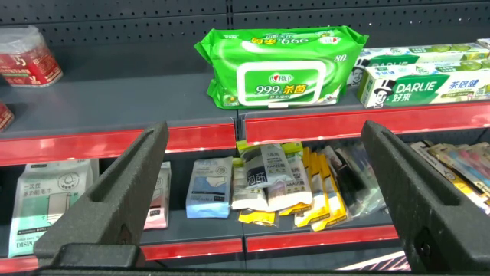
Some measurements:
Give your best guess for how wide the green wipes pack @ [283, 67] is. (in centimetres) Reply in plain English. Around 9.2 centimeters across.
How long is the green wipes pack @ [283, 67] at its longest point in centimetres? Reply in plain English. It measures roughly 15.3 centimeters.
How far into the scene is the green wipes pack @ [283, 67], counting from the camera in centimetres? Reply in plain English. 27.2 centimeters, roughly.
